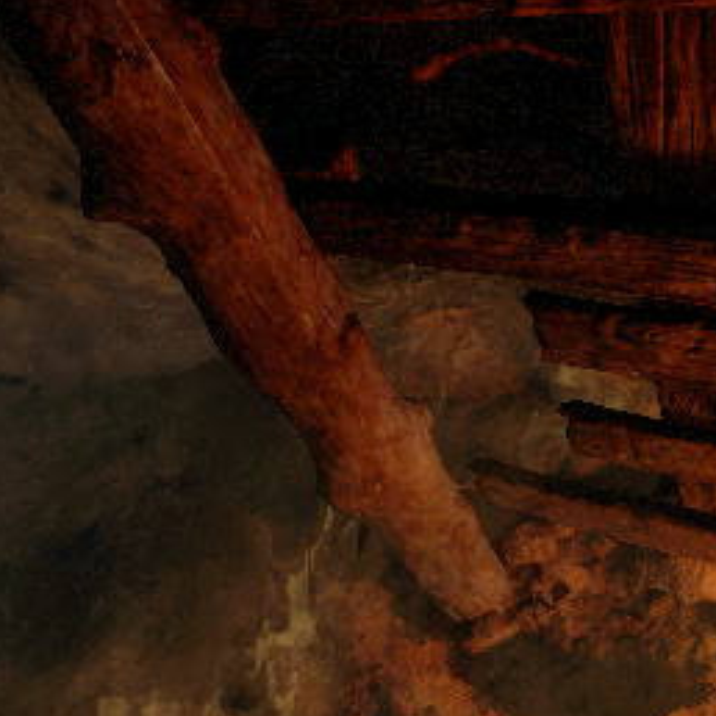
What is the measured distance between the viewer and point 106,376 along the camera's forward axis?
5.74 m

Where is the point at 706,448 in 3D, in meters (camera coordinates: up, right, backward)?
(-0.25, 0.93, -2.33)

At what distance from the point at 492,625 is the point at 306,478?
1.38 metres

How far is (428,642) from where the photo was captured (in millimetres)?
3981

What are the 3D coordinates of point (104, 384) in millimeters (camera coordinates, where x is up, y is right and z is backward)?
(-192, -1618, -5738)

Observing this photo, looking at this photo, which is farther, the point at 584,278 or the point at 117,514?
the point at 117,514

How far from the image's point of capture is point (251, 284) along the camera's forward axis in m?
2.25

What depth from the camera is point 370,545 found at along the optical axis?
4.36 meters

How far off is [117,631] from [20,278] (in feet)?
7.05

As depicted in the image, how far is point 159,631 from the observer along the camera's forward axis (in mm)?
4375

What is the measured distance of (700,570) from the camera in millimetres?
3518

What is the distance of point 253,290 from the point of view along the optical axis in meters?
2.26

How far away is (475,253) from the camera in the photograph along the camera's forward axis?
208 centimetres

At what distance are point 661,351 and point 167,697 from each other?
10.0 ft

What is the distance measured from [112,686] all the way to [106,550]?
2.77 ft

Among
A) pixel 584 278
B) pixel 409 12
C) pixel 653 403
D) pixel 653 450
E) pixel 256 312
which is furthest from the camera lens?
pixel 653 403

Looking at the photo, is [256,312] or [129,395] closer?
[256,312]

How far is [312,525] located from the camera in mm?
4552

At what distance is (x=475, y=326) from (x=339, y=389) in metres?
1.69

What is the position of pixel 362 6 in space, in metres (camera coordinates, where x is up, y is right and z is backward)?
(0.62, 0.01, -1.65)

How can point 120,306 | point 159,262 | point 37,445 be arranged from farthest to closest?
point 37,445, point 120,306, point 159,262

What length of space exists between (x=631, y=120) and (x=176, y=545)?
3.68m

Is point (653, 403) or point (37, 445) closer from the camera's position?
point (653, 403)
